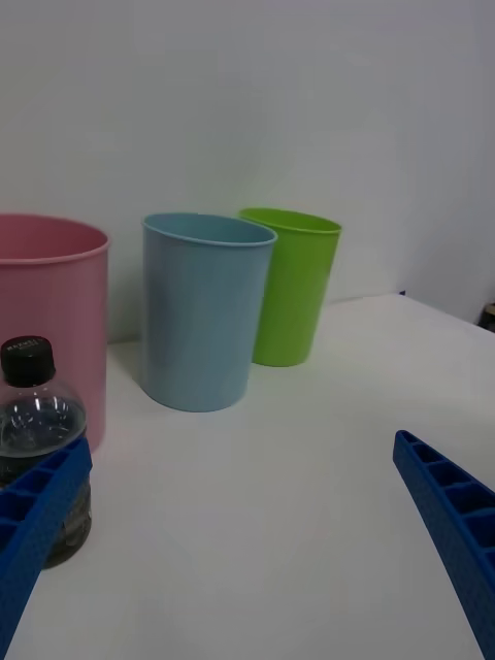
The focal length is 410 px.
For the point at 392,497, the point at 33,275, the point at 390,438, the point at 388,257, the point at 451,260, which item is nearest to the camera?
the point at 33,275

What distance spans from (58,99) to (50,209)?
128mm

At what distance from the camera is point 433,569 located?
13.47 inches

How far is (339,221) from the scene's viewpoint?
0.814 meters

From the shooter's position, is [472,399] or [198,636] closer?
[198,636]

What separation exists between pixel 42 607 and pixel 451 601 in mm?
309

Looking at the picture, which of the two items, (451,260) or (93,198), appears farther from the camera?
(451,260)

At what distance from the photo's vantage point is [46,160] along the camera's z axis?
19.32 inches

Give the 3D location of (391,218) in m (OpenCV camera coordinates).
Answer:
(0.321, -0.252, 0.892)

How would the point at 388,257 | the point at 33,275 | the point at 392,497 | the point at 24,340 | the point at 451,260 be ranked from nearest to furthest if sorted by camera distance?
the point at 24,340, the point at 33,275, the point at 392,497, the point at 388,257, the point at 451,260

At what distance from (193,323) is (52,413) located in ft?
0.706

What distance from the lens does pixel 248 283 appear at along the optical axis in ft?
1.515

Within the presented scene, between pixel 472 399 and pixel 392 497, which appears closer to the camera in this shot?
pixel 392 497

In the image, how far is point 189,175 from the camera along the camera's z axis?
60.0 centimetres

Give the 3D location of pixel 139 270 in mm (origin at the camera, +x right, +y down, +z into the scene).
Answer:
(-163, -94, 621)

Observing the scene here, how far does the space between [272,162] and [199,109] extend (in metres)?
0.153

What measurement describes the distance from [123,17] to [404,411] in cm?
61.9

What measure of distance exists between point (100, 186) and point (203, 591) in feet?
1.584

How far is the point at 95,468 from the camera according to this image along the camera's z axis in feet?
1.353

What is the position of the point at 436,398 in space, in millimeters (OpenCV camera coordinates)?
(291, 101, 615)

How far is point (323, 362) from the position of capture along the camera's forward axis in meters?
0.684

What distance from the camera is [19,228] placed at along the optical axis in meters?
0.417

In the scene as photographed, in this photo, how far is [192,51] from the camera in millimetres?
531
